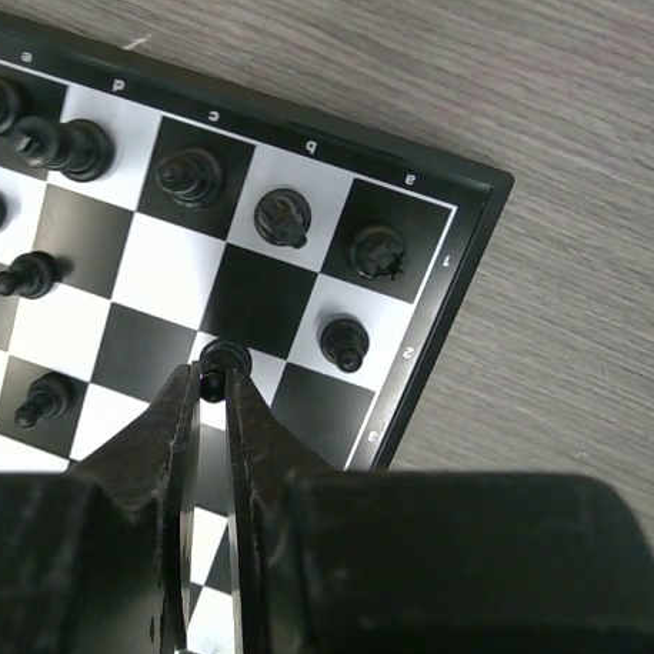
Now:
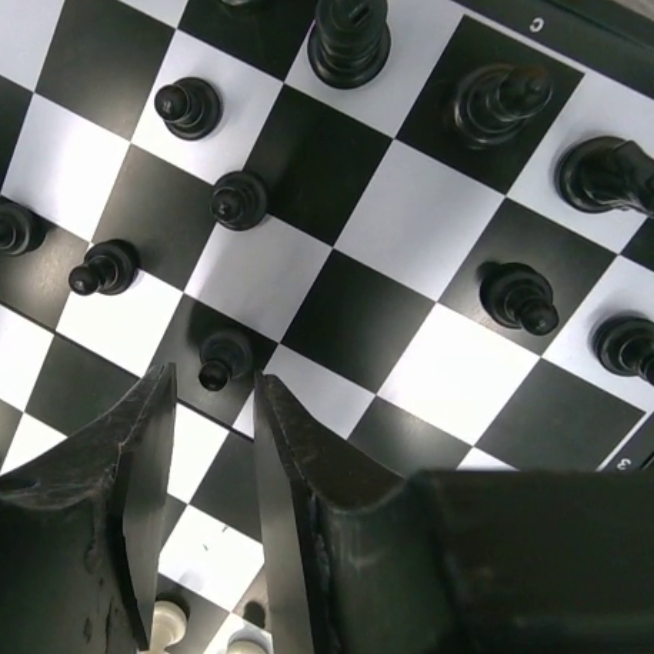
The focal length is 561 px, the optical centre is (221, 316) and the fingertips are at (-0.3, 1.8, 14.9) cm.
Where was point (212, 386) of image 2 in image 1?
[24, 425]
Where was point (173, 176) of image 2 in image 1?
out of view
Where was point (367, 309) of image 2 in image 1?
[147, 344]
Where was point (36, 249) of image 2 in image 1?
out of view
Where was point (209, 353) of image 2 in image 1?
[30, 399]
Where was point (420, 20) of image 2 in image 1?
[133, 123]
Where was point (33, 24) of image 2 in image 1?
out of view
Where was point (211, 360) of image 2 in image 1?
[27, 404]
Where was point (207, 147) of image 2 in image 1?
[1, 239]
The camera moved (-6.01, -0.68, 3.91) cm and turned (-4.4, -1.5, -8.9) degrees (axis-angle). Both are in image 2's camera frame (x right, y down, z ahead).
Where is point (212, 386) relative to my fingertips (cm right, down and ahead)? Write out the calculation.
In image 1: (24, 425)
Lens distortion: small
With the camera's turn undone = (24, 425) rotated by (4.4, 1.5, 8.9) degrees = (31, 350)
Parallax in x = 31 - 212 = -181 px
Pixels from centre = 31 - 221 = -190 px
Depth = (focal length * move right - pixels from centre * move ahead) / parallax = (561 * (-6.01) - (-190) * 3.91) / (-181) = (-3371.61 - (-742.9)) / (-181) = -2628.71 / (-181) = 14.5 cm
Right of the camera = (x - centre x) * depth / focal length = (212 - 221) * 14.5 / 561 = -0.2 cm
Down from the camera = (y - centre y) * depth / focal length = (386 - 316) * 14.5 / 561 = 1.8 cm
From the fingertips = (right, down, depth) - fingertips = (-0.2, 1.8, 14.5) - (-0.3, 1.8, 14.9) = (0.1, 0.0, -0.4) cm
Between the fingers? yes
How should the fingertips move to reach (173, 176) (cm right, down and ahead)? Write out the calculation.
In image 1: out of view, so can't triangulate
Depth by eye ~ 15.4 cm
Right of the camera = (x - centre x) * depth / focal length = (173 - 221) * 15.4 / 561 = -1.3 cm
Down from the camera = (y - centre y) * depth / focal length = (176 - 316) * 15.4 / 561 = -3.8 cm
From the fingertips = (right, down, depth) - fingertips = (-1.3, -3.8, 15.4) - (-0.3, 1.8, 14.9) = (-1.0, -5.6, 0.5) cm
Between the fingers? no
